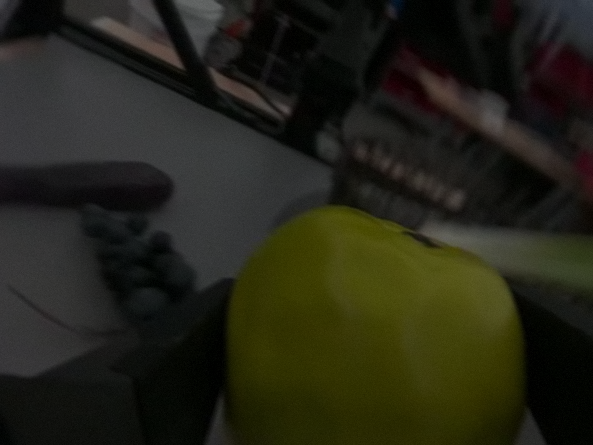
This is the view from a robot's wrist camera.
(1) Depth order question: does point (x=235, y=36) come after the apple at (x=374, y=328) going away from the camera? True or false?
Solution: true
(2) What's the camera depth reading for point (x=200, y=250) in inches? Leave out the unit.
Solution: 14.1
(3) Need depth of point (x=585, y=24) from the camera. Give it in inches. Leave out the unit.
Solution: 142.3
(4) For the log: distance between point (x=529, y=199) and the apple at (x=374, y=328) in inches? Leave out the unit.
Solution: 137.9
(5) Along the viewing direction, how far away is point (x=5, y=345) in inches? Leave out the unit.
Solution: 9.2
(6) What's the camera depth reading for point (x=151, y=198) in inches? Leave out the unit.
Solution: 13.9
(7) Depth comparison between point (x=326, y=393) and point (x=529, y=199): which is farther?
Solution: point (x=529, y=199)
